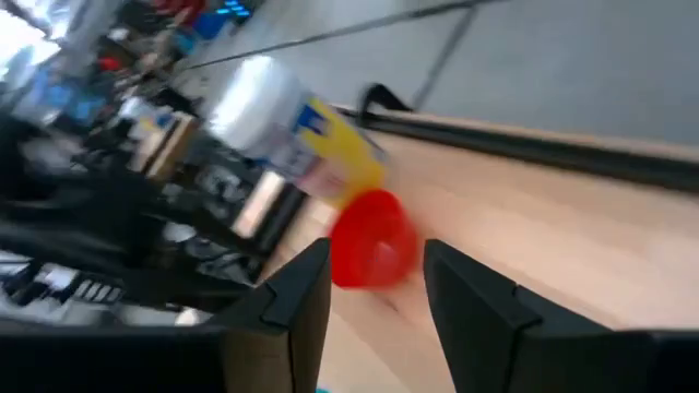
Does reaching the black frame rail seen at [666, 173] mean moving the hand left or right? Reply in plain English.
=> My answer: right.
How far forward, along the gripper's axis, is the black frame rail seen at [666, 173] from the tips of the jaws? Reply in plain English.
=> Still 15.0 centimetres.
